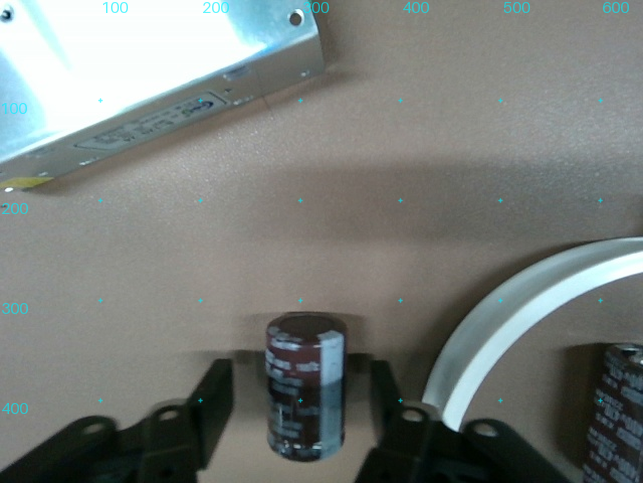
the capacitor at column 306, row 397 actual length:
50 millimetres
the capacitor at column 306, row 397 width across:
26 millimetres
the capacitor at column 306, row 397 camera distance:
128 millimetres
